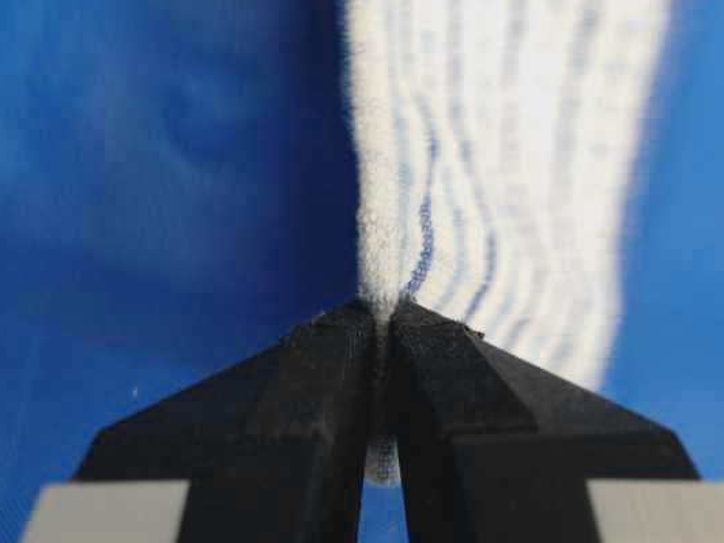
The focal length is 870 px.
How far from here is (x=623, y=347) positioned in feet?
0.887

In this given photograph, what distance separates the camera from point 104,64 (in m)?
0.246

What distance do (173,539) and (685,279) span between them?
24.1cm

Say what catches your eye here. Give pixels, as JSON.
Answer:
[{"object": "cloth", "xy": [502, 144]}]

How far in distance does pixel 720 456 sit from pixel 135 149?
0.203 metres

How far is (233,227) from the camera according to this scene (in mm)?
252

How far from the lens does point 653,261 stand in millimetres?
273

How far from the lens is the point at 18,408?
0.785 feet

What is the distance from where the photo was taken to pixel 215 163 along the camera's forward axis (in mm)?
251

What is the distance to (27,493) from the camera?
0.783 ft

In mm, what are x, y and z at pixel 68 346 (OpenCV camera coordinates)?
(-83, 21, 243)

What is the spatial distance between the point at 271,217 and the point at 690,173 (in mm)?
134

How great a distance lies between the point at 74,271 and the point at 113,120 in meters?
0.044

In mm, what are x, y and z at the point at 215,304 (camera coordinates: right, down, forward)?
(-42, 10, 250)

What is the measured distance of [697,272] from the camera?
276 millimetres
